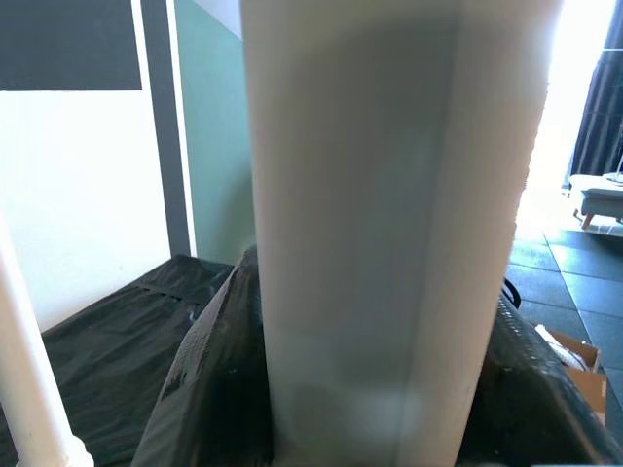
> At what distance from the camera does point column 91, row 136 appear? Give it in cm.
Point column 91, row 136 sits about 68.4cm away.
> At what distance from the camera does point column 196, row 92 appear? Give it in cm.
Point column 196, row 92 sits about 93.7cm away.
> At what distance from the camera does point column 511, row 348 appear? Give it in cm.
Point column 511, row 348 sits about 6.0cm away.
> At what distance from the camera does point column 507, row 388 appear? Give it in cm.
Point column 507, row 388 sits about 5.9cm away.
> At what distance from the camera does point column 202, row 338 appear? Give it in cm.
Point column 202, row 338 sits about 6.2cm away.
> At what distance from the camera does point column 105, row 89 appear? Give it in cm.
Point column 105, row 89 sits about 69.6cm away.
